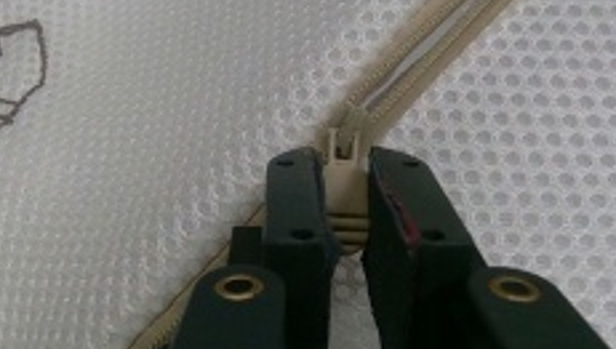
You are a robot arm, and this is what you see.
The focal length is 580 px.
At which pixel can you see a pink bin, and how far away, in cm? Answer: I'd need a view that shows the pink bin, and this one doesn't.
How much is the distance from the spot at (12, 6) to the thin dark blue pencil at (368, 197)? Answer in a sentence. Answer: This photo doesn't show any thin dark blue pencil.
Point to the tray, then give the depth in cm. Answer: I can't find the tray in this picture.
